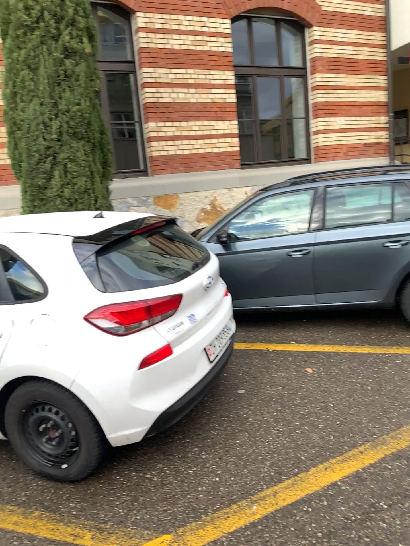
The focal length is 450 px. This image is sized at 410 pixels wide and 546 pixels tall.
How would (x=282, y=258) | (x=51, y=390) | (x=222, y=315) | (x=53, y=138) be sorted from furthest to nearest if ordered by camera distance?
(x=53, y=138)
(x=282, y=258)
(x=222, y=315)
(x=51, y=390)

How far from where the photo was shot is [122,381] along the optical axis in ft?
7.66

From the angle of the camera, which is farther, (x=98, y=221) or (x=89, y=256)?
(x=98, y=221)

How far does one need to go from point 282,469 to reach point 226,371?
134cm

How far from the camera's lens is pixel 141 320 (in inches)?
95.1

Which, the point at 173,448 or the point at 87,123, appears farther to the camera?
the point at 87,123

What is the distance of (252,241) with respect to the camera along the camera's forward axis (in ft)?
15.7

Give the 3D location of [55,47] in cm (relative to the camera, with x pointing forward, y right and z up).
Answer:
(450, -147, 218)

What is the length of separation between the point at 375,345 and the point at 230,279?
1.44m

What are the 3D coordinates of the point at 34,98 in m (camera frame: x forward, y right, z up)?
(4.56, -1.70, 1.70)

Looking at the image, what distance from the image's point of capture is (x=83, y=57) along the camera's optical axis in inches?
181

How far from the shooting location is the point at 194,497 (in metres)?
2.32

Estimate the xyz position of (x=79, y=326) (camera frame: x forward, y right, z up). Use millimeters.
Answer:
(2396, -659, -313)

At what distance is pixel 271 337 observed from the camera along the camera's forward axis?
4.43 meters

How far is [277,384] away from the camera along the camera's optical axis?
136 inches

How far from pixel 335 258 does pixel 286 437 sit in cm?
189

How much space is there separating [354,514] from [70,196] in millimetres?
3898

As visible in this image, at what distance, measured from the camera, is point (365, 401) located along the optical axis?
3086 mm

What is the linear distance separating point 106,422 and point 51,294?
747 mm

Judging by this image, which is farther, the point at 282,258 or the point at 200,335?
the point at 282,258

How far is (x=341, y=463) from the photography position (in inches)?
97.0

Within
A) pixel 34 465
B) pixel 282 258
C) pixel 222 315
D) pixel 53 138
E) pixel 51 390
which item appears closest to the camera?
pixel 51 390

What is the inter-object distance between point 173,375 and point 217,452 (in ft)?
1.92
